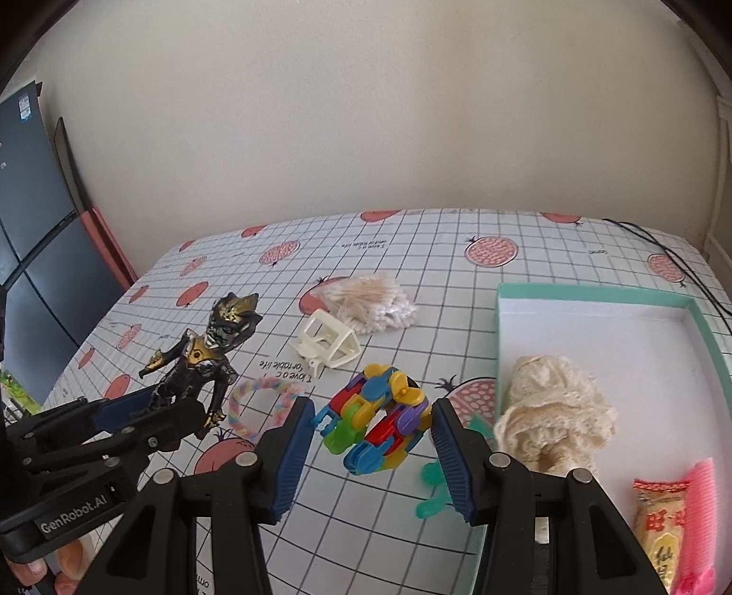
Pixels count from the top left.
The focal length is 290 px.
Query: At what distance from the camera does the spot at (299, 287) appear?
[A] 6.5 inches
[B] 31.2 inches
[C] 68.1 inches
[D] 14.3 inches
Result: D
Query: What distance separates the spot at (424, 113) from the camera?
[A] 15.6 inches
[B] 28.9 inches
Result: A
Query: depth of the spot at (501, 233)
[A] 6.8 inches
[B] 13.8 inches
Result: B
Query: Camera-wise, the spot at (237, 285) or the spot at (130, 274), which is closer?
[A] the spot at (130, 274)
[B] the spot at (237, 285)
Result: B
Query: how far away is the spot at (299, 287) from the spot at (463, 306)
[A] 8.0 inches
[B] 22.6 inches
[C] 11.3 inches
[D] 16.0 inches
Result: A
